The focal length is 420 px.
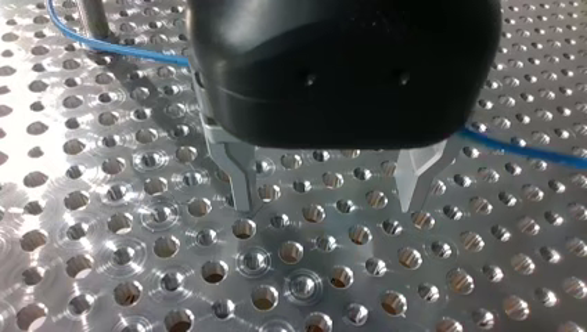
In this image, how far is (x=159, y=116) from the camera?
0.192 meters

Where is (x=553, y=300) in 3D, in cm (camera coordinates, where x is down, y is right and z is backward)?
(4.5, 9.4, -15.5)

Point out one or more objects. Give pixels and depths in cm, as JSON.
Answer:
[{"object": "post", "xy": [93, 17], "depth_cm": 20.3}]

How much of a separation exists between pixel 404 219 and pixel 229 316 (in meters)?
0.079

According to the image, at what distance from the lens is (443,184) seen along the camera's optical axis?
0.185m

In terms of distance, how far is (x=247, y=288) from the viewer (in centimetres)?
14.5

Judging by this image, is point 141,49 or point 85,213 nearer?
point 85,213

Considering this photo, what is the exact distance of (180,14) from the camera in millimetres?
246

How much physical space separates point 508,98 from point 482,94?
0.015m

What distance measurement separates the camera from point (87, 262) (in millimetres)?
146

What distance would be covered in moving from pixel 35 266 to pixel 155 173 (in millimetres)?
53

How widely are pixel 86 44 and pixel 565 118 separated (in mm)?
252

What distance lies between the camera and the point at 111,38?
21.7cm

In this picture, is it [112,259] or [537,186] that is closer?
[112,259]

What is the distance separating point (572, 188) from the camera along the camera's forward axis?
19.2 cm

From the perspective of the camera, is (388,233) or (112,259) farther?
(388,233)

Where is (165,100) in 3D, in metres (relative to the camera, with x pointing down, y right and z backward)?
(-0.037, -0.063, -0.199)

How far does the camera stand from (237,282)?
0.146 m
